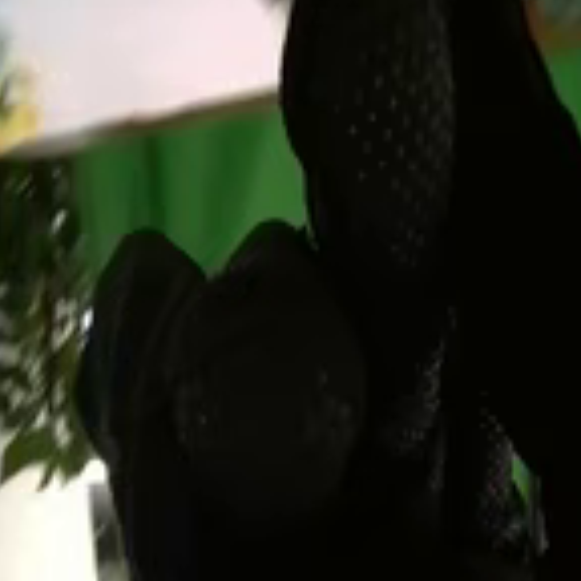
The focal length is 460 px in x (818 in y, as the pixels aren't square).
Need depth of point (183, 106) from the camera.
Its depth is about 15.1 in.

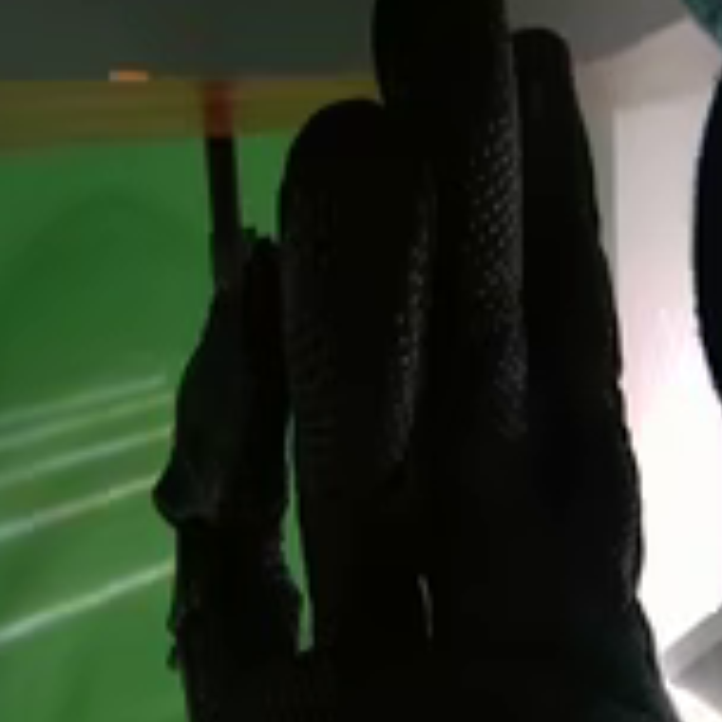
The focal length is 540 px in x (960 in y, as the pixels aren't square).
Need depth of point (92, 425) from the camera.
Its depth is about 46.3 in.

